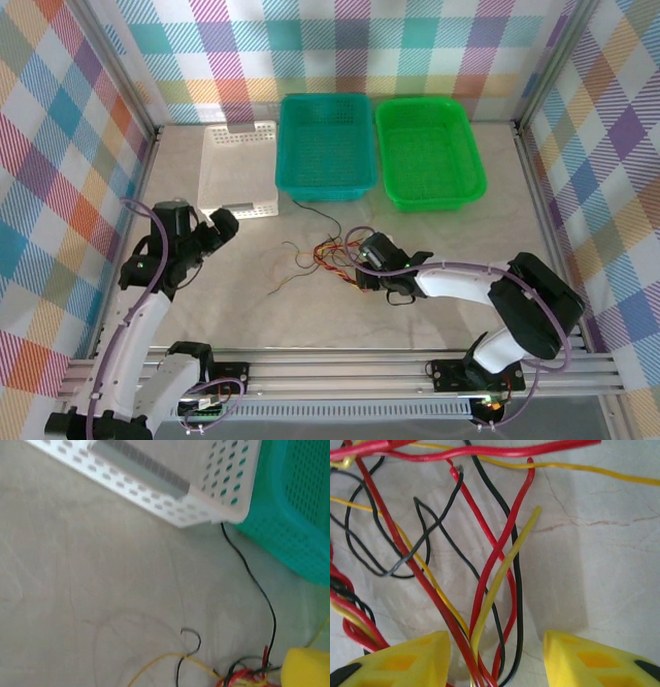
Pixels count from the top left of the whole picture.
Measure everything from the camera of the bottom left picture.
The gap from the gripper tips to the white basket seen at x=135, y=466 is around 6.4 in.
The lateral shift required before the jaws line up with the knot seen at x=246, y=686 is 5.0 in right.
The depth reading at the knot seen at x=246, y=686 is 12.5 in.
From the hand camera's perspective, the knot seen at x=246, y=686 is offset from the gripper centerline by 7.7 in down.
